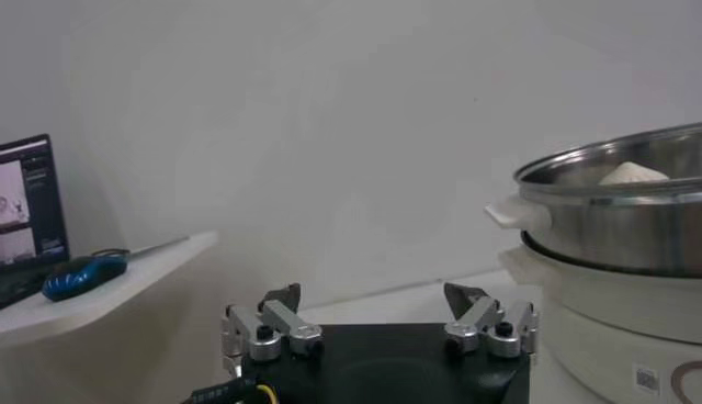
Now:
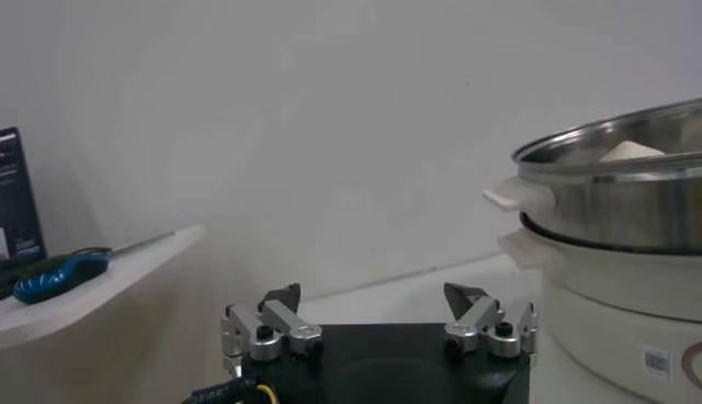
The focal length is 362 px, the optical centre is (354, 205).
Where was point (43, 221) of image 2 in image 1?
[67, 222]
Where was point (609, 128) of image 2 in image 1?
[610, 149]
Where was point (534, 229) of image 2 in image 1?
[533, 247]
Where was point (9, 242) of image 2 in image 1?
[36, 241]
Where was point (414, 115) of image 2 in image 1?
[423, 130]
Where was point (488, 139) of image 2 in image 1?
[496, 155]
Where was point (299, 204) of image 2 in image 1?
[310, 213]
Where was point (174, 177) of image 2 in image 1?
[191, 183]
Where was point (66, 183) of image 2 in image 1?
[90, 187]
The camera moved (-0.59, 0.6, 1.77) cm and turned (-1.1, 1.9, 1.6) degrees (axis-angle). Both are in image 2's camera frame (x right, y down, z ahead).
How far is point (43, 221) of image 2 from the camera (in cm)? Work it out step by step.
Same point in image 1: (67, 222)
Lens distortion: small
Without the rotation = (67, 222) rotated by (1.1, -1.9, -1.6) degrees = (48, 224)
Disparity in x = 48 - 43 = 5 px, too small to triangulate
Depth ≈ 72.3 cm
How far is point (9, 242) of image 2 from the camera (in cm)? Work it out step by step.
Same point in image 1: (36, 241)
Lens distortion: small
Without the rotation = (36, 241) rotated by (1.1, -1.9, -1.6) degrees = (16, 244)
Disparity in x = 16 - 9 = 7 px, too small to triangulate
Depth ≈ 62.8 cm
